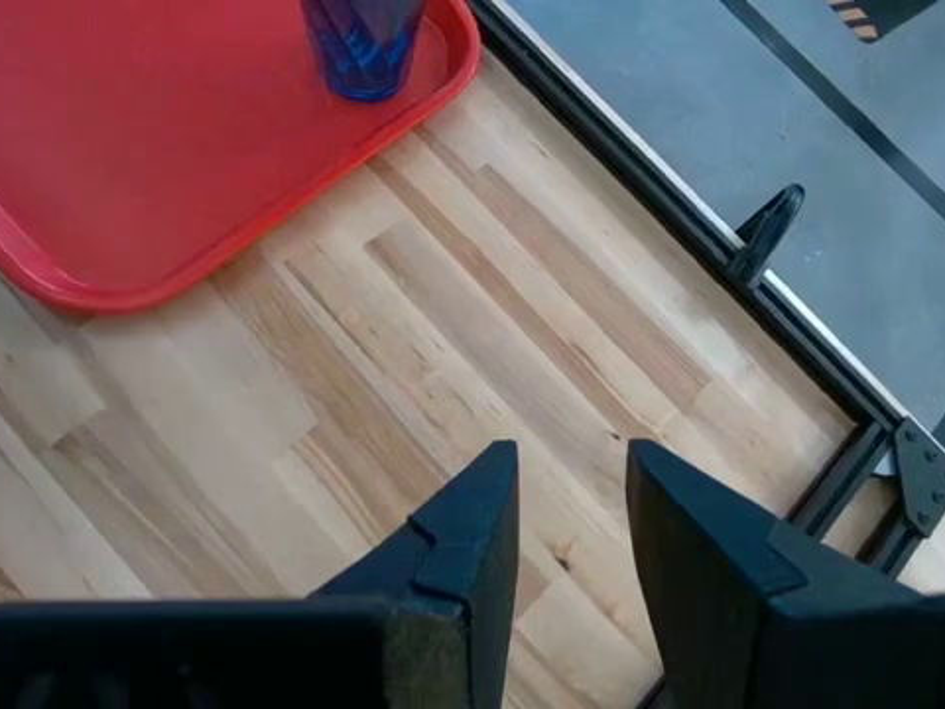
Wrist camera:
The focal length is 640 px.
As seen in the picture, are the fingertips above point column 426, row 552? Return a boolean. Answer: True
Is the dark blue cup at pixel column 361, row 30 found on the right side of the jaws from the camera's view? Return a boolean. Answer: False
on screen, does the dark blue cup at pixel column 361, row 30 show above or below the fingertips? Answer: Above
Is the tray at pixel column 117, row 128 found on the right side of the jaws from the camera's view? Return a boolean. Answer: False
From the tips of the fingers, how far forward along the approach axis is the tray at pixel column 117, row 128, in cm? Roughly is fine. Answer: 35
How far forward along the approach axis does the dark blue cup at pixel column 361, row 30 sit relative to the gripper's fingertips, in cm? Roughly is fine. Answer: 34
